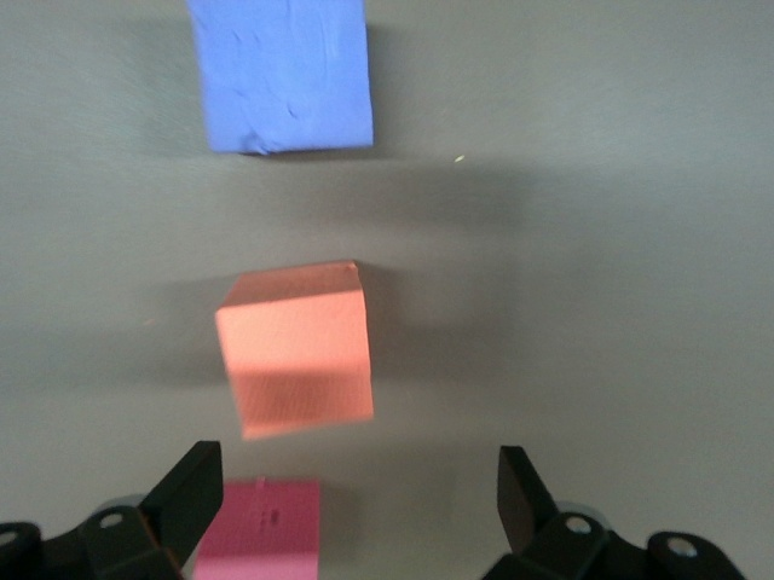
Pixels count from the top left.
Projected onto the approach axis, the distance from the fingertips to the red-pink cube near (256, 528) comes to 7.9 centimeters.
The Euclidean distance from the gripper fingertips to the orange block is 5.6 centimeters.
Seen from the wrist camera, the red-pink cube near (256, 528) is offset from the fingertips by 6.2 centimeters left.
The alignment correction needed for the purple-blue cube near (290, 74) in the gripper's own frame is 2.7 centimeters left and 14.3 centimeters up.
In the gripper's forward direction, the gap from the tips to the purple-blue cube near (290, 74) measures 2.0 centimeters.
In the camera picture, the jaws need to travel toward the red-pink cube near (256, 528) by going down.
